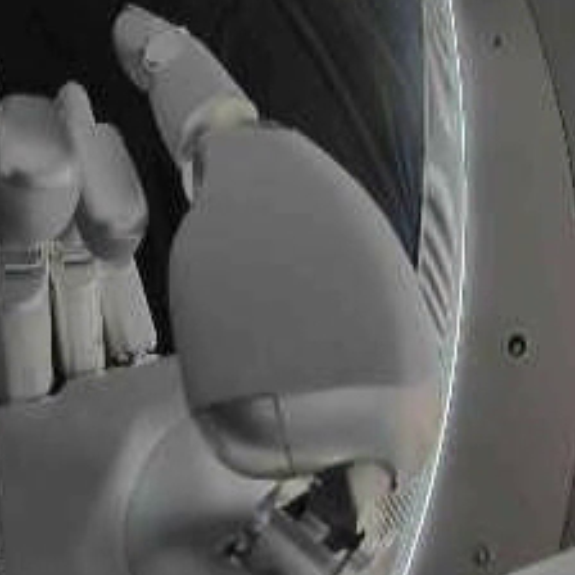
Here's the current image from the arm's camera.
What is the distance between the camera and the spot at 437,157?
Around 2016 millimeters
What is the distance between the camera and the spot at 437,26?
Around 2151 millimeters
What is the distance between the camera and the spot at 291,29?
Around 991 millimeters
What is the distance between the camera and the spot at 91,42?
Around 497 millimeters
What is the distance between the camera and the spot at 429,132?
Around 2058 millimeters
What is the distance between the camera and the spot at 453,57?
Around 2074 millimeters
